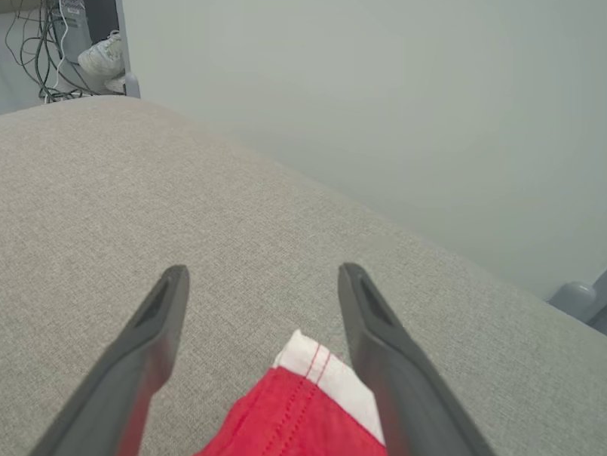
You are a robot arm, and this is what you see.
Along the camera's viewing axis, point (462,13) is 18.6 inches out.
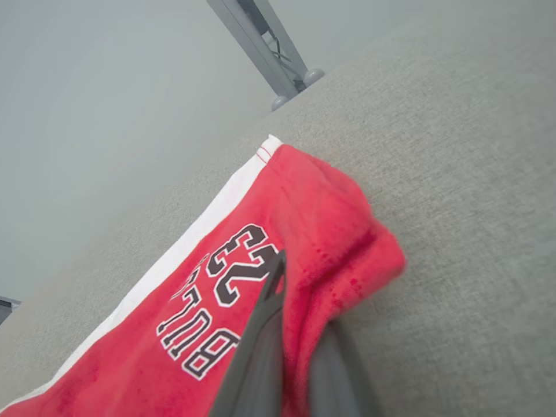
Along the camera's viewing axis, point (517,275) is 3.4 inches out.
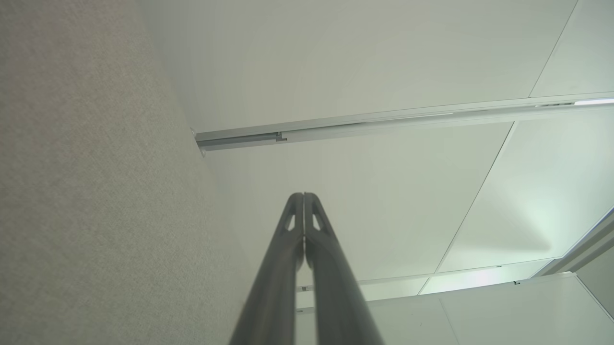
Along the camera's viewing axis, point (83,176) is 6.6 inches out.
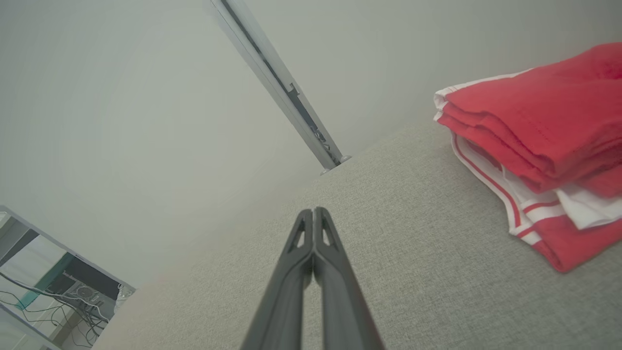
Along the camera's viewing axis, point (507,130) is 7.1 inches out.
